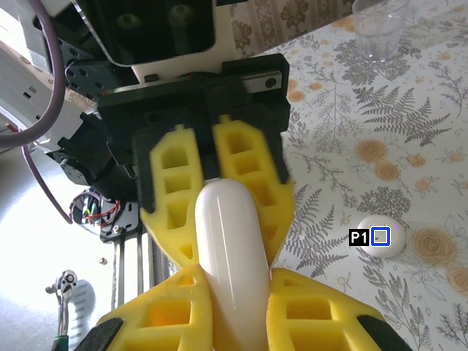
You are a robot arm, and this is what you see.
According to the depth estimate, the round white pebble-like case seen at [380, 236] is 0.31 m from the camera.
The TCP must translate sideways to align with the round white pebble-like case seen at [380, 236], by 0.16 m to the right.
